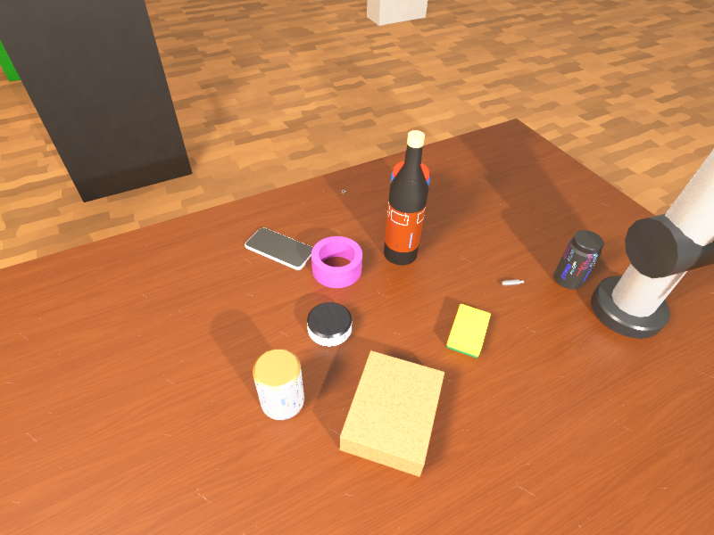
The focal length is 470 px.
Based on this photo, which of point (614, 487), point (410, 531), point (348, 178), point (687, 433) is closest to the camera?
point (410, 531)

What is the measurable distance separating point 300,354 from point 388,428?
0.755 feet

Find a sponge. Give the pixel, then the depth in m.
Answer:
(469, 331), 0.888 m

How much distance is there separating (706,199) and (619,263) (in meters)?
0.364

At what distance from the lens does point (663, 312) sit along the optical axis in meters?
0.922

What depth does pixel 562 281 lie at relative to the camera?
3.254 feet

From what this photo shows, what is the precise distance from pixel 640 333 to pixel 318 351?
0.617 metres

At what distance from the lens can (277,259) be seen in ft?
3.375

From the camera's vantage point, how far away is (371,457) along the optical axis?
73.8 cm

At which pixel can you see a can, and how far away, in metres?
(329,324), 0.881 metres

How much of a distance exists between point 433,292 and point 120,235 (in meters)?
0.717

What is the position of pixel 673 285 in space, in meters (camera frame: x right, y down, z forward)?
(0.571, 0.033, 0.851)

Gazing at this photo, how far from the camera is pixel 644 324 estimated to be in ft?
2.959

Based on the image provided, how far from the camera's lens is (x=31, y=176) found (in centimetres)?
218.2

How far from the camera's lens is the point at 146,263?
40.16 inches

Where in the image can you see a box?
(393,413)

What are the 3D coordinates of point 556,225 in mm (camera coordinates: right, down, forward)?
(483, -103, 1142)

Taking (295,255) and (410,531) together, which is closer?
(410,531)

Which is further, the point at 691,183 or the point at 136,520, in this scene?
the point at 691,183

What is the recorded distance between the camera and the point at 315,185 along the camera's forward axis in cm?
122.3
